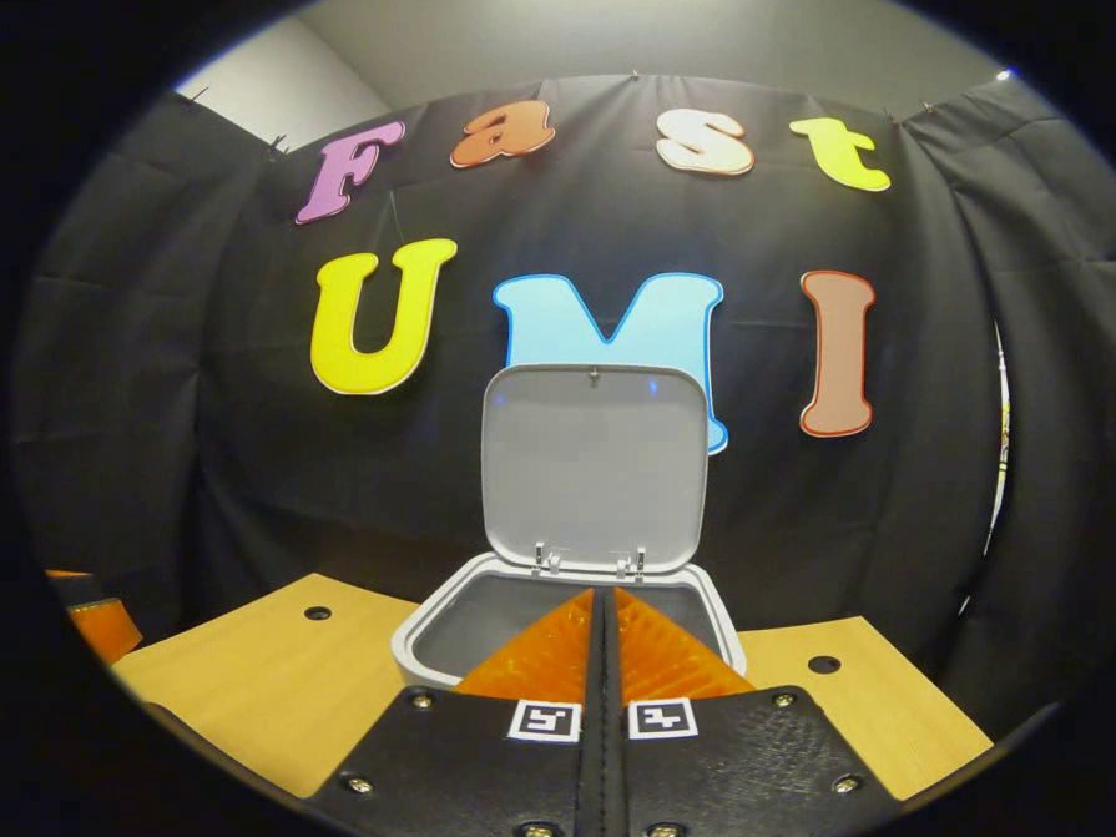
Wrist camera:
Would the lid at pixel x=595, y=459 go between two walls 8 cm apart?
no
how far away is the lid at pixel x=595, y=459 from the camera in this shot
32.0 cm
